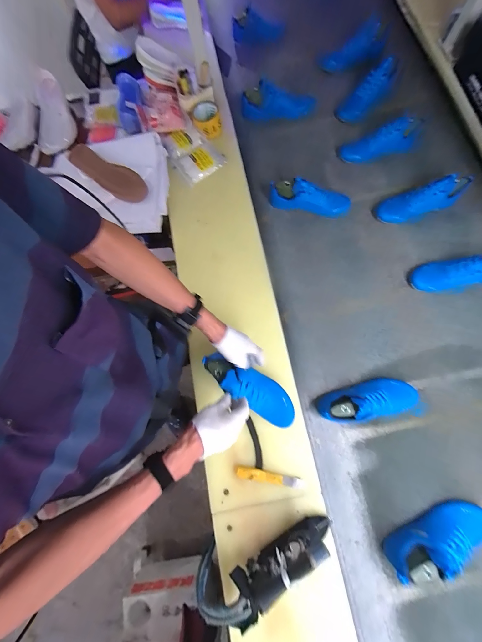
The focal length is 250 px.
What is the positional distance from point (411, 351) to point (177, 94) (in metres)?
1.13

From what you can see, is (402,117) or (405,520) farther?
(402,117)

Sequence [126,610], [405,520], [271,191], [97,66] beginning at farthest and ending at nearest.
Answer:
1. [97,66]
2. [126,610]
3. [271,191]
4. [405,520]

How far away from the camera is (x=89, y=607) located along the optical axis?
121.9 cm

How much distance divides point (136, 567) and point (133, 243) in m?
1.51

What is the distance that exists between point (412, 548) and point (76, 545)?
0.68m

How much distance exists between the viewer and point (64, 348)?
233mm

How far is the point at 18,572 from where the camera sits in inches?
10.96

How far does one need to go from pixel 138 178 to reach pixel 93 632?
6.496 feet

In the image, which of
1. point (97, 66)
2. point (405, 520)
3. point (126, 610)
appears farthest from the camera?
point (97, 66)

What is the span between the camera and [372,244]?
0.78 meters

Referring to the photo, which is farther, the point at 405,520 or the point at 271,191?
the point at 271,191

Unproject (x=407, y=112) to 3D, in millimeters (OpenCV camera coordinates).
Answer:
(554, -695, 829)

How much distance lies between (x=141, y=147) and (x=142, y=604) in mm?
1696

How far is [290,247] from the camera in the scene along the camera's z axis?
2.619 ft

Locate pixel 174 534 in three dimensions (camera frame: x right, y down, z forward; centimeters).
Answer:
(-32.9, 106.1, 123.8)

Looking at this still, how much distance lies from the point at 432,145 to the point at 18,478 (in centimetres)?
128.5

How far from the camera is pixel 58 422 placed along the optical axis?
0.23 metres

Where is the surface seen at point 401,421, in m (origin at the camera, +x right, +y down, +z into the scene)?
(0.425, 0.266, 0.660)

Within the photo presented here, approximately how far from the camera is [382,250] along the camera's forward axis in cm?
77.5

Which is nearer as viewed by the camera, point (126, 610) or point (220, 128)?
point (220, 128)

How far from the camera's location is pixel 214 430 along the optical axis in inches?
17.05

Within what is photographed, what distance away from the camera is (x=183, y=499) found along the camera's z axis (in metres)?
1.29
